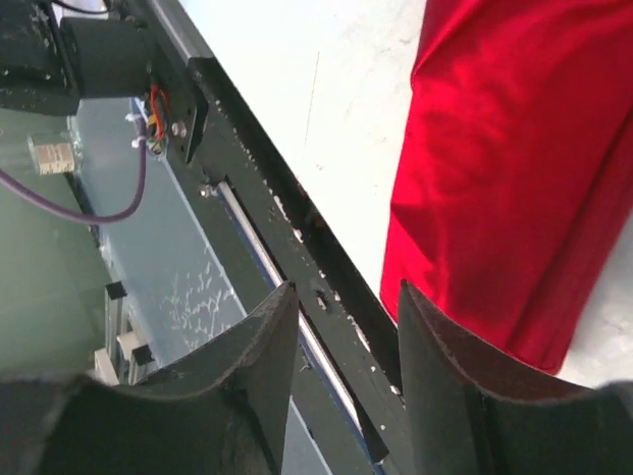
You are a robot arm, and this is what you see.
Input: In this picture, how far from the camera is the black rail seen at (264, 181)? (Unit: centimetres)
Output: 30.4
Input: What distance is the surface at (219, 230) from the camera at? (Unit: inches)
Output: 14.9
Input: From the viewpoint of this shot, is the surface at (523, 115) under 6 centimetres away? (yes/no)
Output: No.
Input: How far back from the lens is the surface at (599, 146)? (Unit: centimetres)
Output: 12.8
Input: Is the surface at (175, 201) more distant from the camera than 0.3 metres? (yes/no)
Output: Yes.
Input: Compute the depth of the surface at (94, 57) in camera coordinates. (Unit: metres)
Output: 0.355
